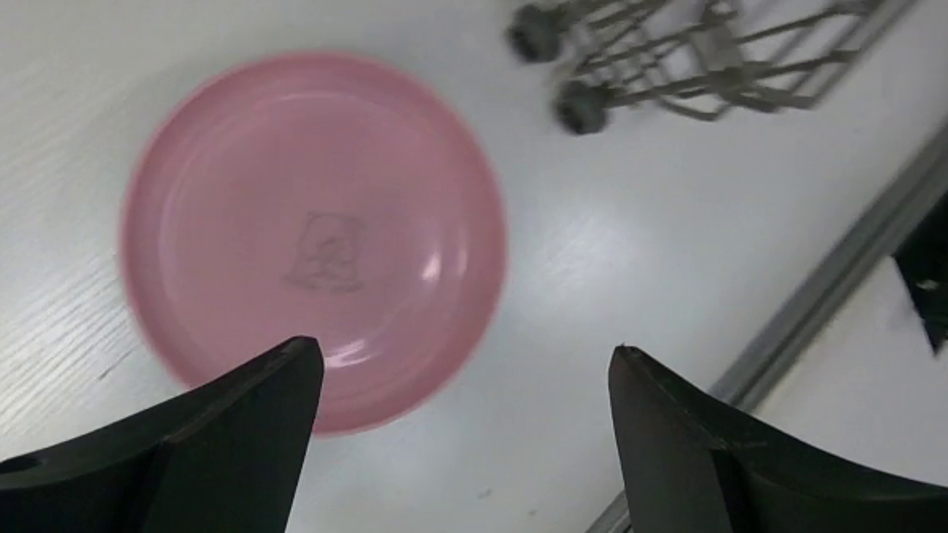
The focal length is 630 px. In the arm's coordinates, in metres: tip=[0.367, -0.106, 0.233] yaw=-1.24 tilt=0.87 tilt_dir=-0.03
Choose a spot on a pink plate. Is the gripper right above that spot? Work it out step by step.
Pink plate: at (313, 235)
Where the gripper would land: (324, 285)
Offset right in the image ≈ -0.005 m
Offset up in the image ≈ 0.027 m
Image right, in the arm's axes = (cos(yaw), sin(yaw)) = (cos(-1.24), sin(-1.24)) = (0.325, -0.946)
Image up, in the arm's axes = (-sin(yaw), cos(yaw)) = (0.946, 0.325)
Move = offset right * image right + offset up * image up = -0.005 * (0.325, -0.946) + 0.027 * (0.946, 0.325) = (0.024, 0.014) m
Goal = tip + move = (0.367, -0.106) + (0.024, 0.014) = (0.391, -0.092) m
Length of the move = sqrt(0.024^2 + 0.014^2) = 0.028 m
Lined up (within 0.02 m)? 0.028 >= 0.02, so no
